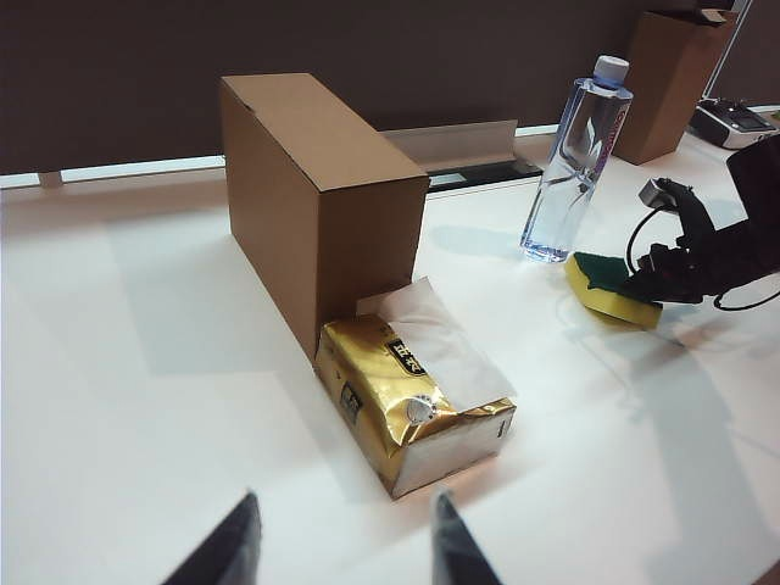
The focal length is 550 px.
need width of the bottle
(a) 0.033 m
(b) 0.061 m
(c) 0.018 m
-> (b) 0.061 m
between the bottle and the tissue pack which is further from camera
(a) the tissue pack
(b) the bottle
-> (b) the bottle
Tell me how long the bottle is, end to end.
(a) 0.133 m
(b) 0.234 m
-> (b) 0.234 m
